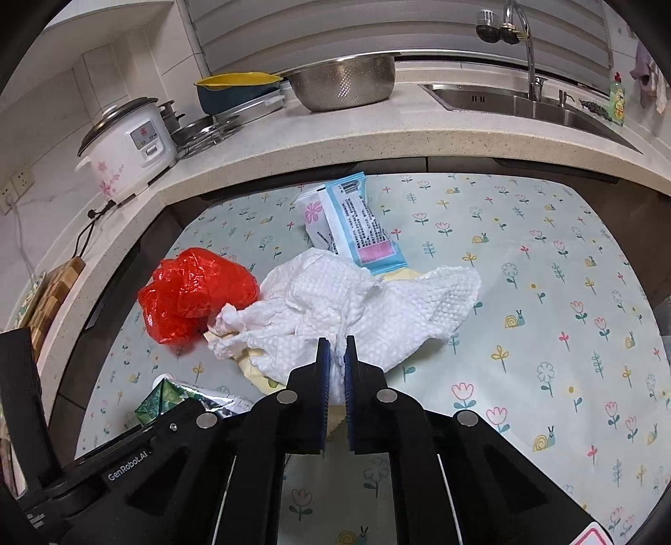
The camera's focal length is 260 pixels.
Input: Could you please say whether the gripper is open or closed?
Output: Nearly closed
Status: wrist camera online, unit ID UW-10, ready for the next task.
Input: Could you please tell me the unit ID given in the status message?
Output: The unit ID is UW-10.
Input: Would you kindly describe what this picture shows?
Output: A black robotic gripper reaches over a flower-patterned table holding a crumpled white cloth, a red plastic bag and some packets, with a kitchen counter, rice cooker and sink behind.
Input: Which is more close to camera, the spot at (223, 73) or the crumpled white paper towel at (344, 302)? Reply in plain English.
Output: The crumpled white paper towel at (344, 302) is nearer the lens.
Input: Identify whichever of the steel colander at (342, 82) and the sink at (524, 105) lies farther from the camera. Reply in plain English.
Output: It's the sink.
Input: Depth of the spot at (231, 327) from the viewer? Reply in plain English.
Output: The depth is 0.163 m.
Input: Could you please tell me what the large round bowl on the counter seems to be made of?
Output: Shiny metal, likely stainless steel
